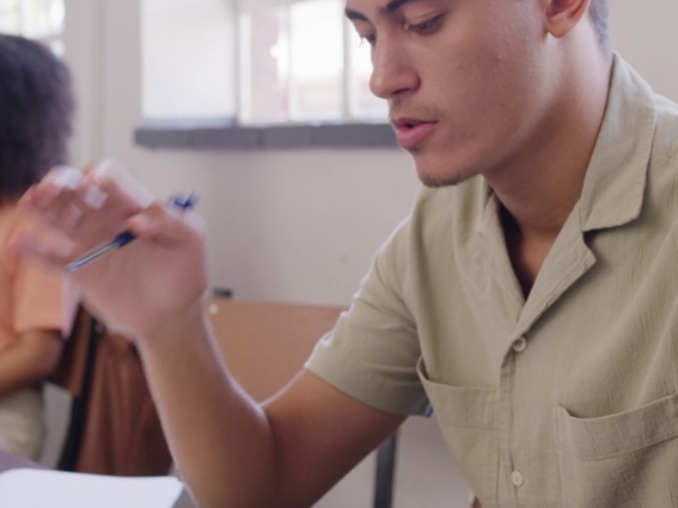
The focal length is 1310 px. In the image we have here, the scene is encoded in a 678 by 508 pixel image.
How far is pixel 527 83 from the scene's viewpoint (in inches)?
48.0

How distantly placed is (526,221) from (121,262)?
41 centimetres

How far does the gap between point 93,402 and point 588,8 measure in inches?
53.5

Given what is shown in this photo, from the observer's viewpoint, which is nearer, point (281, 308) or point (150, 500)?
point (150, 500)

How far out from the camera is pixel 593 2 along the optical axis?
1264 millimetres

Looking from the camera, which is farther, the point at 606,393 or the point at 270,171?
the point at 270,171

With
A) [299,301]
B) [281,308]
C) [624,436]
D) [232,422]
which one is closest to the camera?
[624,436]

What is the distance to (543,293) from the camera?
1237 millimetres

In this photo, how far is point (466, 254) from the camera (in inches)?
53.9

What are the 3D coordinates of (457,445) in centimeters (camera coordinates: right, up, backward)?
(12, -20, -136)

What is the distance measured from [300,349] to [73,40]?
1.58 metres

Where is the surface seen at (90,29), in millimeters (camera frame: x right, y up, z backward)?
(-666, 601, -3487)

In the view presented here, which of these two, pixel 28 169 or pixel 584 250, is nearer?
pixel 584 250

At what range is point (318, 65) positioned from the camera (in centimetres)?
306

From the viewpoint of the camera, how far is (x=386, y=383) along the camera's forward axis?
1.50m

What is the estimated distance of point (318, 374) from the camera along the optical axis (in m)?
1.54

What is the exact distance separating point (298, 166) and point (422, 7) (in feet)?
5.42

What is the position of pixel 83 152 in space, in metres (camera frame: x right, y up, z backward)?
(-0.70, 0.28, -3.55)

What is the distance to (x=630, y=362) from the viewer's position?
1.18 metres

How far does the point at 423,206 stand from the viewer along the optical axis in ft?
4.82

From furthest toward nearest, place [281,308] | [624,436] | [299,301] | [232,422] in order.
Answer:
[299,301], [281,308], [232,422], [624,436]

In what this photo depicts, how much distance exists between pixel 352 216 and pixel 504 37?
1.49 m

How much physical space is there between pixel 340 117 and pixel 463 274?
161 cm
